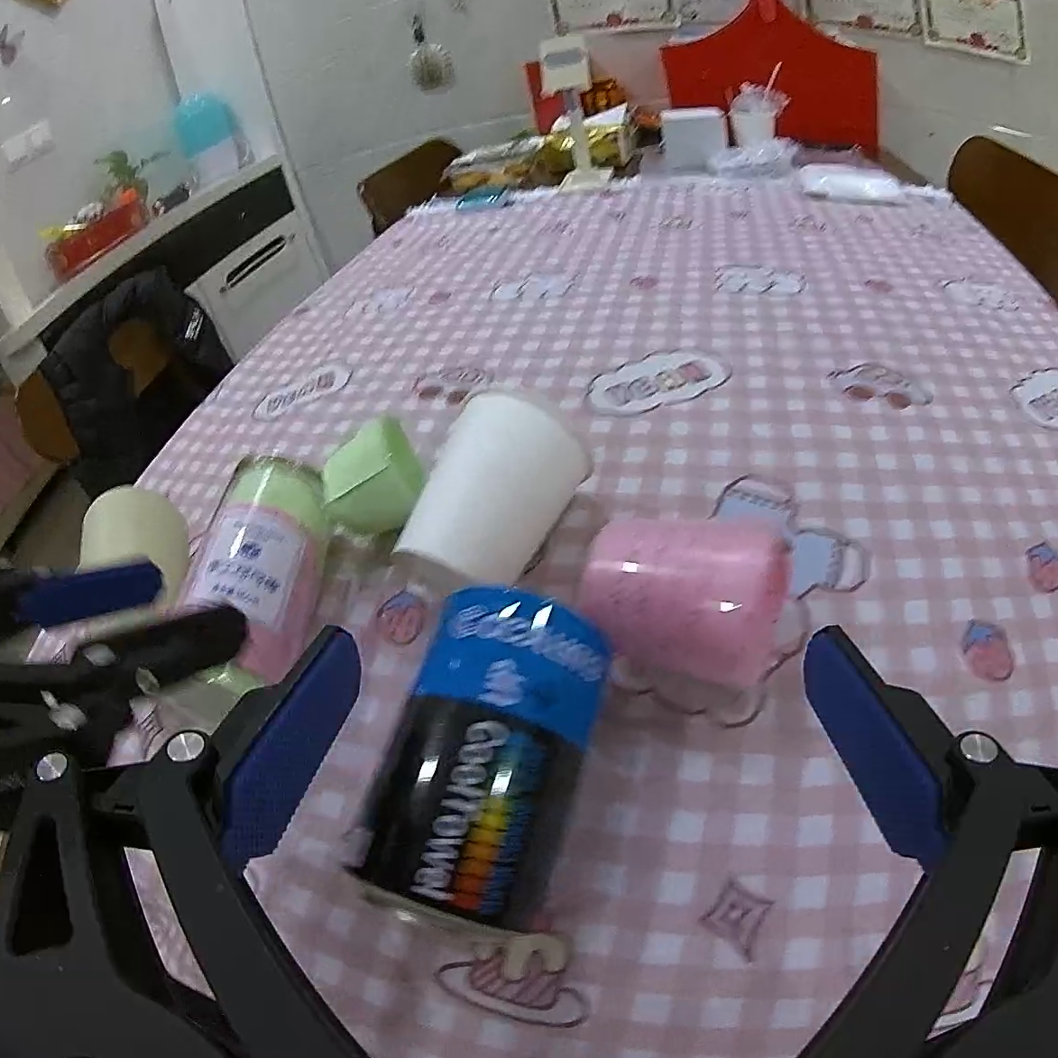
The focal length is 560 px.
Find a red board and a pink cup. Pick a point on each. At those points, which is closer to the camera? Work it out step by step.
Red board: at (827, 99), depth ≈ 77.7 cm
Pink cup: at (685, 600), depth ≈ 18.1 cm
Comparison: 18.1 < 77.7
Closer to the camera: pink cup
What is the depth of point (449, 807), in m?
0.130
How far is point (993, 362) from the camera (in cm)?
32.4
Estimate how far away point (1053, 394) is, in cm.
28.9
